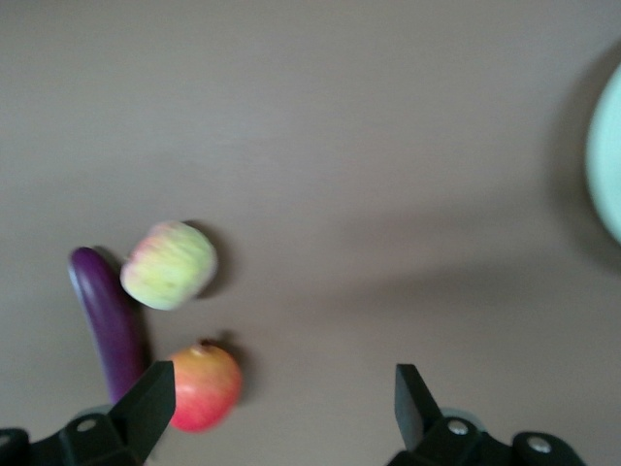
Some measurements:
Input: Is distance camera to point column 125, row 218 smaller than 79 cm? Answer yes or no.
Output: yes
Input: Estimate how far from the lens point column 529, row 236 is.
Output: 33.9 cm
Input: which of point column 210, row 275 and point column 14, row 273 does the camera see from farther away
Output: point column 14, row 273
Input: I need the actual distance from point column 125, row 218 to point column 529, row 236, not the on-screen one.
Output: 39.1 cm
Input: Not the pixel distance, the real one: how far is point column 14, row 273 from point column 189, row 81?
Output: 28.9 cm
